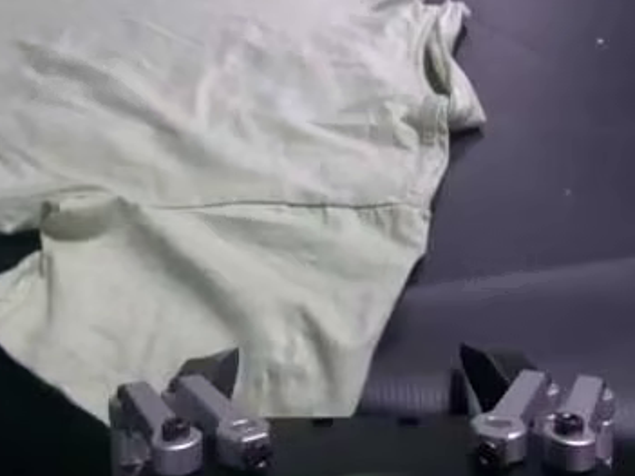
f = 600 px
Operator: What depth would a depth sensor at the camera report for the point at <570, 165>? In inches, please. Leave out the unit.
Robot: 13.6
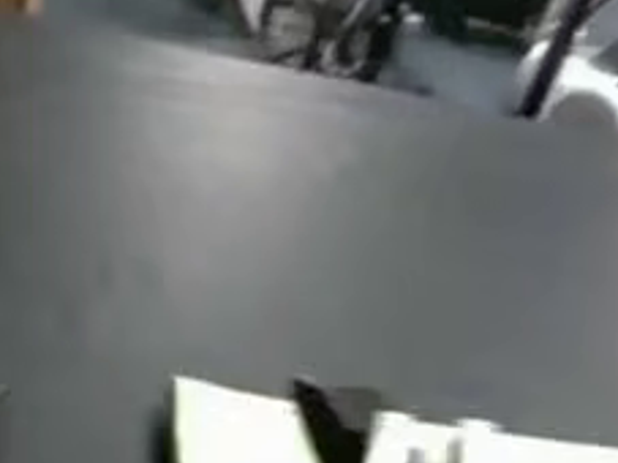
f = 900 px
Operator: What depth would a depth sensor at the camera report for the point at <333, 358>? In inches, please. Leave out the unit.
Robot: 14.0
